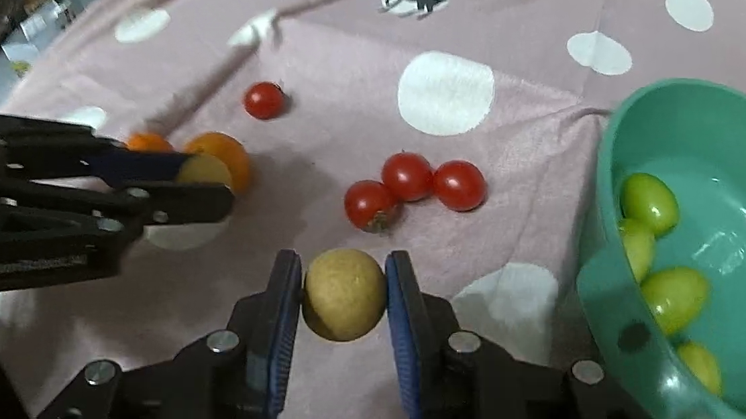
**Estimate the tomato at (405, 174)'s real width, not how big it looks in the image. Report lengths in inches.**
Around 1.2 inches.

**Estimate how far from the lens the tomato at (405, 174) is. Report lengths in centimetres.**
Around 22.9 centimetres.

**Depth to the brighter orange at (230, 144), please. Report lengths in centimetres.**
Around 24.5 centimetres.

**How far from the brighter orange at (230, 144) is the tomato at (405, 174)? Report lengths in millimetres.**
Around 107 millimetres.

